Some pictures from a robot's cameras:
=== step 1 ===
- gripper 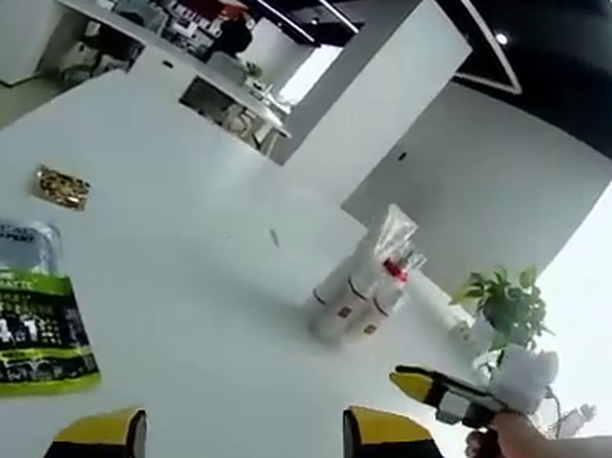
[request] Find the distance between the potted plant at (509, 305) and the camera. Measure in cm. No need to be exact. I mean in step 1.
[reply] It's about 101 cm away.
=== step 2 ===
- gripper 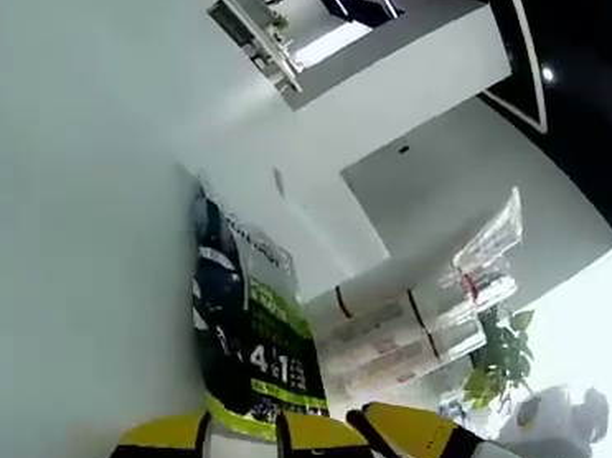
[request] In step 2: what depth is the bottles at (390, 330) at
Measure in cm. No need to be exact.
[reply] 22 cm, roughly.
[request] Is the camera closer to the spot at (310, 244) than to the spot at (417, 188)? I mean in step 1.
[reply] Yes
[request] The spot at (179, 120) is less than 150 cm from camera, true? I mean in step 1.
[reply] Yes
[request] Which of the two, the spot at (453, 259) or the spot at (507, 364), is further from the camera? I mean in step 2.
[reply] I think the spot at (507, 364).
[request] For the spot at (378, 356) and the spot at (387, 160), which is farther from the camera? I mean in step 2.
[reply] It's the spot at (387, 160).
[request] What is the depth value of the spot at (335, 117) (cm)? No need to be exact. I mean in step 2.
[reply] The camera is 260 cm from the spot at (335, 117).
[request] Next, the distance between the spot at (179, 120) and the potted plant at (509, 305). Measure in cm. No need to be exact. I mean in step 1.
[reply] 113 cm or so.
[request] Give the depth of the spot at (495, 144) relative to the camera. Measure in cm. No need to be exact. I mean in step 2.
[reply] It's 298 cm away.
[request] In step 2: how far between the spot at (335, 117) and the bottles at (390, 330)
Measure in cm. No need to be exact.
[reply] Best guess: 256 cm.
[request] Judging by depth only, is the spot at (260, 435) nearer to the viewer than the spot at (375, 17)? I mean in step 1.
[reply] Yes
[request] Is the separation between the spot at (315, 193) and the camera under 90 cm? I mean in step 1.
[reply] No
